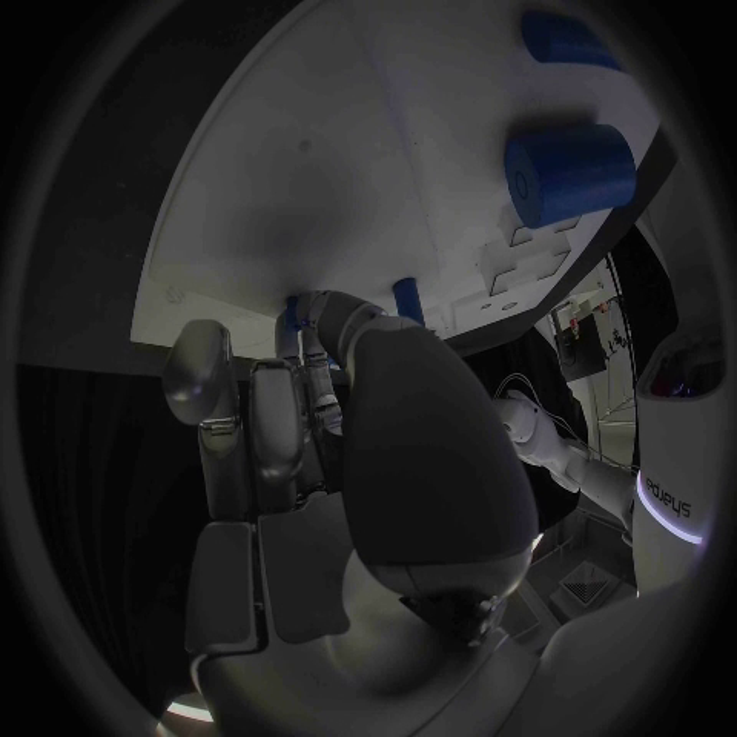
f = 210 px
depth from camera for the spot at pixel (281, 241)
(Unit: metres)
0.075 metres.
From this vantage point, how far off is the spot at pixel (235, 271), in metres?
0.080 metres.
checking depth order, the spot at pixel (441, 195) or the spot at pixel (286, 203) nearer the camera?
The spot at pixel (286, 203).
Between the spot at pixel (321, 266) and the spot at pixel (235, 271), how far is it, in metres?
0.042 metres.
